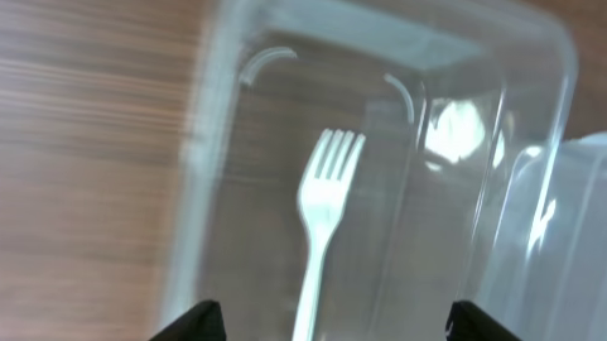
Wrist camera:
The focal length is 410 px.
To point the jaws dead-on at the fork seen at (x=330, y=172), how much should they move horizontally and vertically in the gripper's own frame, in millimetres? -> 6 left; 30 down
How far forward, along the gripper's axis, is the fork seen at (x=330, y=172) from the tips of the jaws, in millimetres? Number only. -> 142
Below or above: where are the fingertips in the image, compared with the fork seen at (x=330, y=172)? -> Below
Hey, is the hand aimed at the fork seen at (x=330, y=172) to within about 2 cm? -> No
